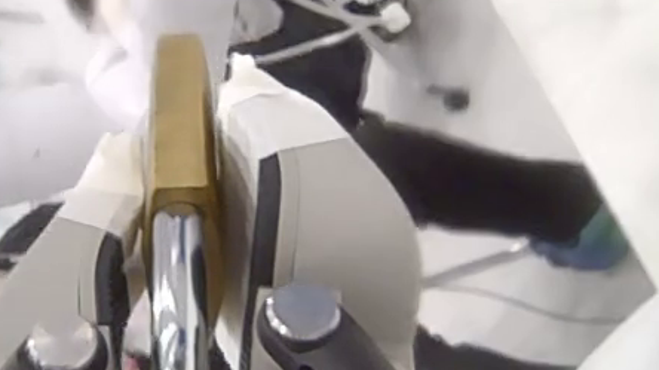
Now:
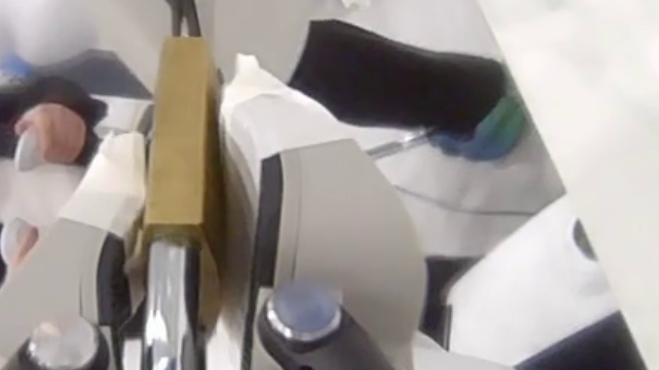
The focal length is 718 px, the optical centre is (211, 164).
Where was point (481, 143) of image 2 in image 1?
[586, 252]
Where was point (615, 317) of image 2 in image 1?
out of view
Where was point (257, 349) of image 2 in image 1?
on the gripper
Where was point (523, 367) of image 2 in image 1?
out of view
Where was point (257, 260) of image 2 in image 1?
on the gripper
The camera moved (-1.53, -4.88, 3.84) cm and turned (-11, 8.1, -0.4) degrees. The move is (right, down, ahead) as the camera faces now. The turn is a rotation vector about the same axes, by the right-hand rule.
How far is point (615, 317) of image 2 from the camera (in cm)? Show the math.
In image 1: out of view, so can't triangulate
Estimated depth: about 57.2 cm
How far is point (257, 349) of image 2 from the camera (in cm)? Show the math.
In image 1: it moves with the camera, so can't triangulate
Estimated depth: about 8.1 cm
